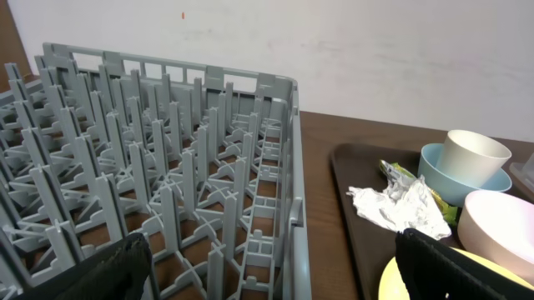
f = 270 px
<question>Along the tool's pointing axis, how far past the tip is the white napkin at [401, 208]? Roughly is fine.</question>
<answer>199 mm</answer>
<question>In 3D, how far are the fingertips from the grey dish rack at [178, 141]? Roughly is fine.</question>
<answer>324 mm</answer>
<question>How far left or right should I steer the arm to line up with the white napkin? Roughly is fine.</question>
<answer>165 mm to the right</answer>
<question>How far must I translate sideways so my jaws align with the light blue bowl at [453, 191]? Roughly is fine.</question>
<answer>250 mm to the right</answer>
